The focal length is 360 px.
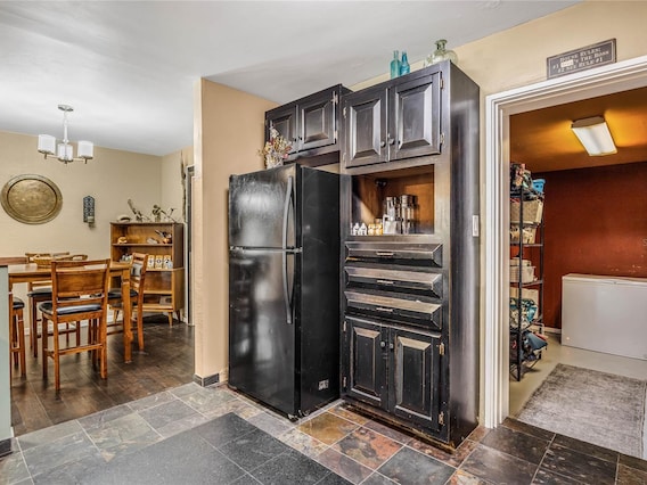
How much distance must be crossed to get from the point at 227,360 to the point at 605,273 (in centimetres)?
494

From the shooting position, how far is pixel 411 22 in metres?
2.25

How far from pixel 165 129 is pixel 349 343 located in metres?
3.60

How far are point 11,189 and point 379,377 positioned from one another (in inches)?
200

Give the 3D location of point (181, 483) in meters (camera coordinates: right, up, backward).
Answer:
(-0.73, -1.23, -1.86)

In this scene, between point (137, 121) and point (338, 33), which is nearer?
point (338, 33)

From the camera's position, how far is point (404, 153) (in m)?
2.31

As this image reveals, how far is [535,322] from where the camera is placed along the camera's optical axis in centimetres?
402

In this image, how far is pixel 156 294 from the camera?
5.17m

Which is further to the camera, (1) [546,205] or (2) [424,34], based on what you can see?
(1) [546,205]

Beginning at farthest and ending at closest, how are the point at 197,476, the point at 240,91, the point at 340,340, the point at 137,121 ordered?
1. the point at 137,121
2. the point at 240,91
3. the point at 340,340
4. the point at 197,476

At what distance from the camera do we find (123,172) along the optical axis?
220 inches

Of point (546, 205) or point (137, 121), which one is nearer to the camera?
point (137, 121)

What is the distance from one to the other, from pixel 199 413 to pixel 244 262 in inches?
44.5

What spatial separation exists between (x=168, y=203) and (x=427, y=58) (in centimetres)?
484

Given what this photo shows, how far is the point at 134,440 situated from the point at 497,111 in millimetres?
3116

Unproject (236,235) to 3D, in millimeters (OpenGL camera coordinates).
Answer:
(-708, 59, -2942)

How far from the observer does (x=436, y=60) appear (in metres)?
2.32

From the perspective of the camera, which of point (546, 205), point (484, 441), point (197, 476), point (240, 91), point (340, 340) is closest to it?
point (197, 476)

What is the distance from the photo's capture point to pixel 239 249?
290 centimetres

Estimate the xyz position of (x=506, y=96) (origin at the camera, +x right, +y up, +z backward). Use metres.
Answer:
(1.16, 0.93, -2.33)

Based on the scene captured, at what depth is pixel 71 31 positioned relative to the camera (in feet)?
7.60

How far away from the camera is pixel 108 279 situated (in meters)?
3.21
